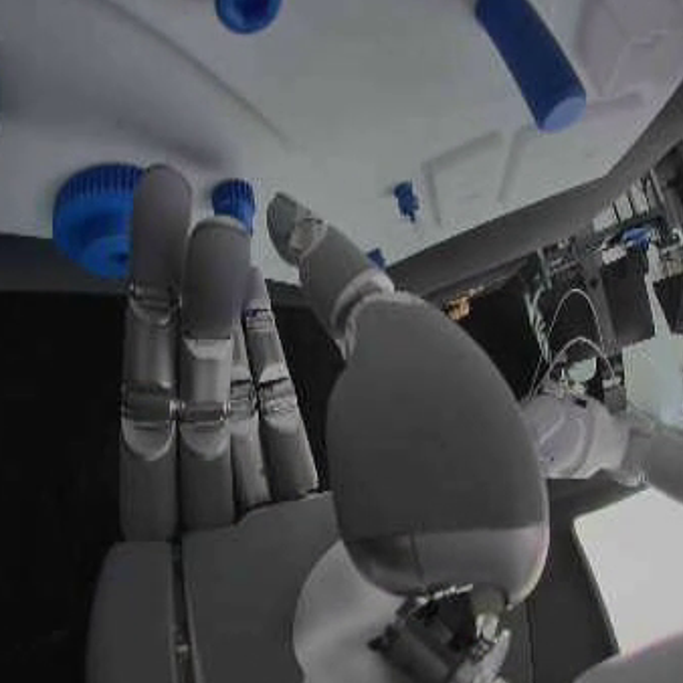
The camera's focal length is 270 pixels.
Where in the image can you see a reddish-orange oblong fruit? Not found.
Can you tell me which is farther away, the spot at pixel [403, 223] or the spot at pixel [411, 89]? The spot at pixel [403, 223].
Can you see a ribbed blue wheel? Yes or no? Yes.
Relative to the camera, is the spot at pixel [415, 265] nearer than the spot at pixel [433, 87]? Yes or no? No.
